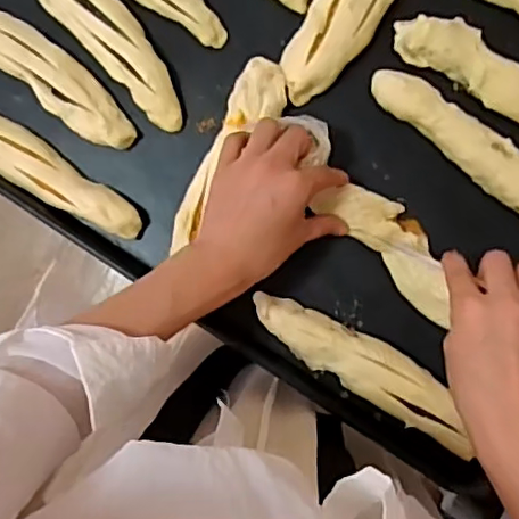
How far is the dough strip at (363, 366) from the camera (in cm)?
53.0
